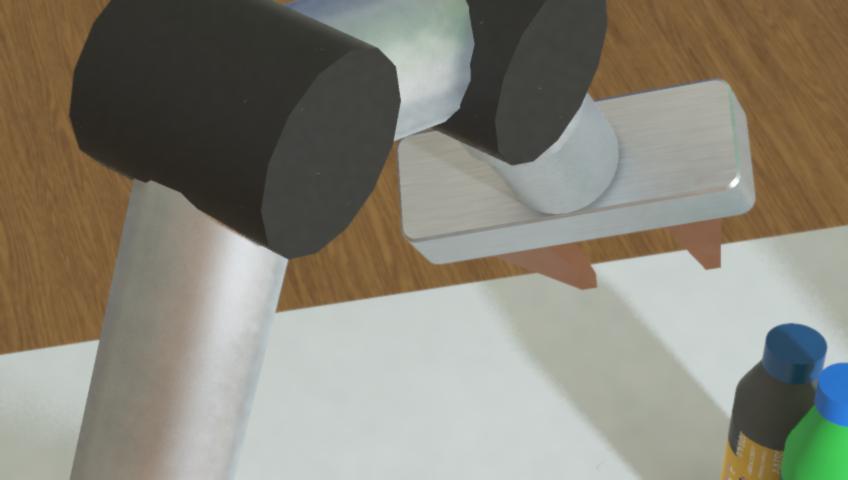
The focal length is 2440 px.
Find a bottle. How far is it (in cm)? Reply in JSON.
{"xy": [773, 402], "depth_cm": 118.3}
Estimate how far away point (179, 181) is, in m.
0.756
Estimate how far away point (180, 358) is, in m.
0.781
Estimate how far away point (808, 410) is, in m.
1.183
